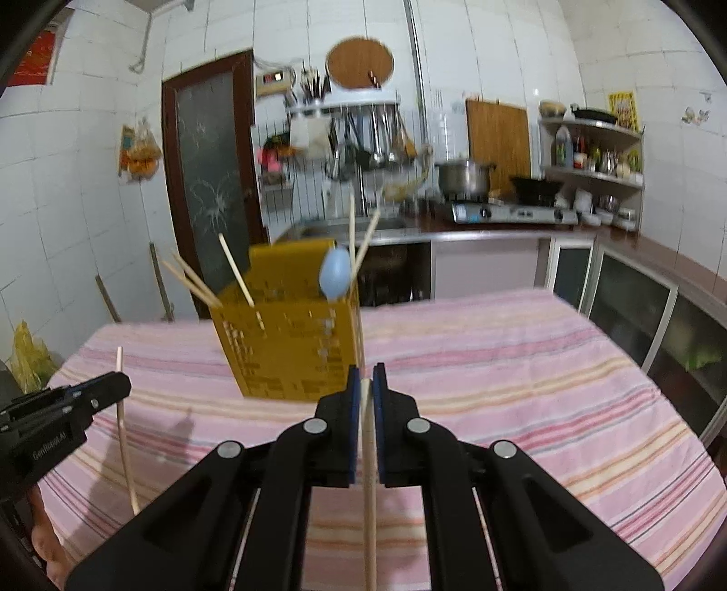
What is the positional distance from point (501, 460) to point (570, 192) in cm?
204.4

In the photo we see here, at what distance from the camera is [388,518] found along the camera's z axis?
16.8 centimetres

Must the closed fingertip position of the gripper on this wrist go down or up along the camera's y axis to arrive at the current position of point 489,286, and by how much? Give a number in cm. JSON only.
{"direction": "up", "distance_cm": 9.1}

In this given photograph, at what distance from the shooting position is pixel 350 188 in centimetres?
141.0

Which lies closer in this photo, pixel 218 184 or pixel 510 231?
pixel 510 231

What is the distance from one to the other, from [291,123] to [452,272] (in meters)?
1.034

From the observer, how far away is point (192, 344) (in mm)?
411

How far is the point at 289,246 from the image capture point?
306mm

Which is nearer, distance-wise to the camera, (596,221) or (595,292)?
(595,292)

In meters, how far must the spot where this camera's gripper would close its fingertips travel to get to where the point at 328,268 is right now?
0.182

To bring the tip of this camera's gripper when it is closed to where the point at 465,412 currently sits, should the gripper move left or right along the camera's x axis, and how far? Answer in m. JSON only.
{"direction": "right", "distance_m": 0.103}

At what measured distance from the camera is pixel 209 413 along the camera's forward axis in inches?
10.93

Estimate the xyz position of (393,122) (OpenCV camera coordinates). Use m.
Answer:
(0.153, -0.919, 1.253)

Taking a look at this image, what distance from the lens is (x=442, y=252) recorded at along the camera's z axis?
104.8 cm

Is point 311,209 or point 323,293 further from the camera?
point 311,209

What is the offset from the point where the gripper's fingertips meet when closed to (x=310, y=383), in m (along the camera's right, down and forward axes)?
(-0.059, 0.054, 0.158)

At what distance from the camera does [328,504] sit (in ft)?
0.599

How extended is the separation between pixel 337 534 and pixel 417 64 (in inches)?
71.36

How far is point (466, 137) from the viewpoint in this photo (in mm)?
1340

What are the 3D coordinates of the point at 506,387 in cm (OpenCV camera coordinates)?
(16.3, 10.1, 28.1)

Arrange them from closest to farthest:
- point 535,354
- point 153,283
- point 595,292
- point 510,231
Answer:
point 535,354 → point 510,231 → point 595,292 → point 153,283

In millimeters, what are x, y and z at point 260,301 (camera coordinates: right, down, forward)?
(-129, 3, 331)

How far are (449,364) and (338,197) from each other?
4.169ft

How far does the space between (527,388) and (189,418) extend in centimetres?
39.9

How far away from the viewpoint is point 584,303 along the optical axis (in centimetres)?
115.8

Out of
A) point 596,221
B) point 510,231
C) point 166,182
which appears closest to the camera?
point 510,231

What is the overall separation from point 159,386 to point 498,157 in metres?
1.790
